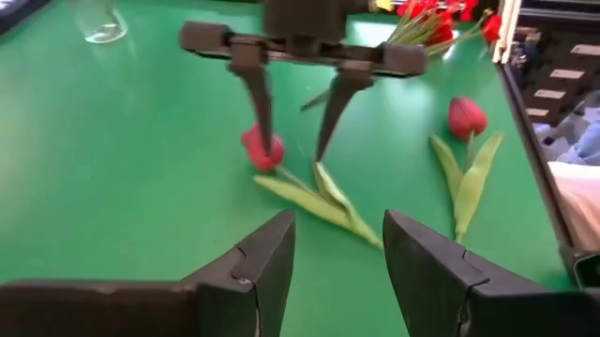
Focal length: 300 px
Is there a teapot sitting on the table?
No, there is no teapot on the table.
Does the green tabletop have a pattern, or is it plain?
The tabletop is plain green with no printed pattern.
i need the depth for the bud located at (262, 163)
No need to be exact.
0.28 m.
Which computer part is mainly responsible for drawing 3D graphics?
The graphics card (GPU)
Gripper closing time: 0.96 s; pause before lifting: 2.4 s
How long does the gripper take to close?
The gripper takes 0.96 s to close.
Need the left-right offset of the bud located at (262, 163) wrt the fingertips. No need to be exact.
Left by 0.05 m.
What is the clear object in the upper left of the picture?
A glass container
